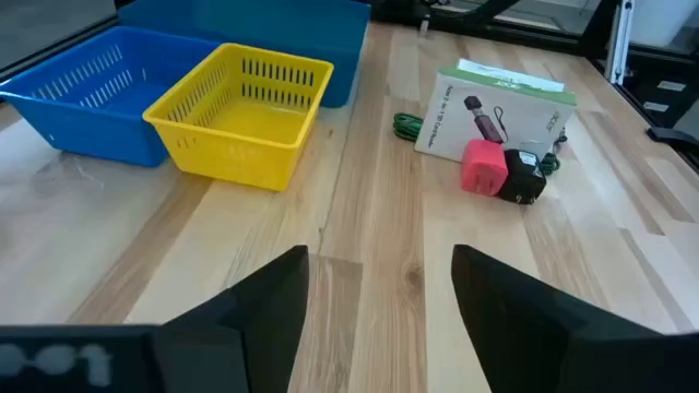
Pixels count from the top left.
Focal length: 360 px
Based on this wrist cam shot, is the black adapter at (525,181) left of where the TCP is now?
No.

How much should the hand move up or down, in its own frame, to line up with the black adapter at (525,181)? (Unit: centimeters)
down 3.1

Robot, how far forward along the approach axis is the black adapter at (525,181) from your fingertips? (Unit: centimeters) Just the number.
18.7

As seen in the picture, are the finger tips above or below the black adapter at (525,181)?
Below.

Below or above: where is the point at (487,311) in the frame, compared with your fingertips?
Below.

